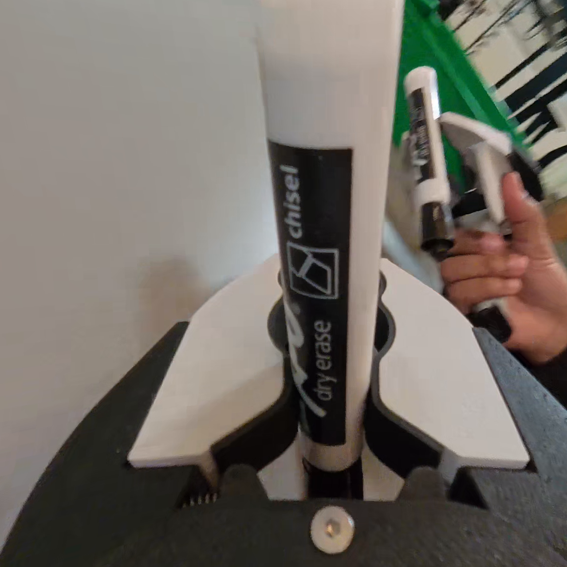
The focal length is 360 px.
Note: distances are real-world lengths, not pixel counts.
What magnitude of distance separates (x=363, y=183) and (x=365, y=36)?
1.7cm

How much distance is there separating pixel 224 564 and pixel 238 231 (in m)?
0.199

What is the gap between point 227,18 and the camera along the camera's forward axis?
1.108 ft

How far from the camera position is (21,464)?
136 millimetres

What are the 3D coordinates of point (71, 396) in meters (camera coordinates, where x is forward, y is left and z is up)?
(0.151, 0.078, -0.043)

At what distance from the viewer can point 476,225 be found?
0.879ft

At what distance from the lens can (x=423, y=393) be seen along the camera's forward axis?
71 millimetres

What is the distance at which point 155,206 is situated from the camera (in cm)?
20.8

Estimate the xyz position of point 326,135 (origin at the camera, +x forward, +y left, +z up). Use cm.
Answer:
(4.5, -0.6, 1.9)

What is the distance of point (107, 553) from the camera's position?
5.5 centimetres

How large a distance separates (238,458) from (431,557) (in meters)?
0.036

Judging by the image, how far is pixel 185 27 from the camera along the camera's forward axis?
0.295m

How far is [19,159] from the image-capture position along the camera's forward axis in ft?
0.591

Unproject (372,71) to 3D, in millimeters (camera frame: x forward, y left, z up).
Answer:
(42, -11, 25)

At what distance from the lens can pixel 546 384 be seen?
278mm
